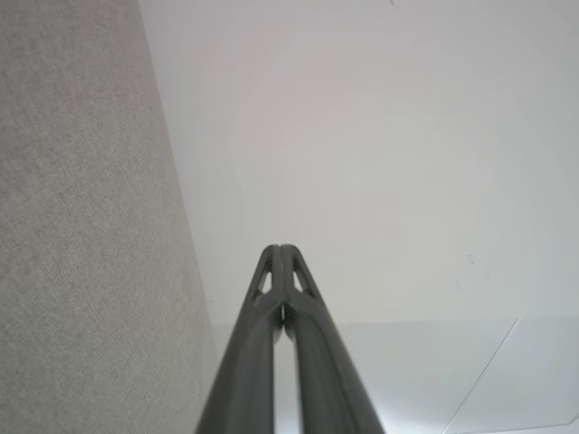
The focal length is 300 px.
Pixel (170, 327) is how far from the camera?
A: 1165 millimetres
B: 351 millimetres
C: 2122 millimetres
D: 640 millimetres
Answer:
B
What's the distance between pixel (25, 339) and pixel (313, 123)?
A: 741 millimetres
B: 477 millimetres
Answer:
B
Camera distance of pixel (313, 123)?
A: 270 millimetres
B: 527 millimetres
Answer:
B
What's the depth of pixel (265, 40) in this frame?
A: 733 millimetres
B: 1162 millimetres
C: 462 millimetres
Answer:
C
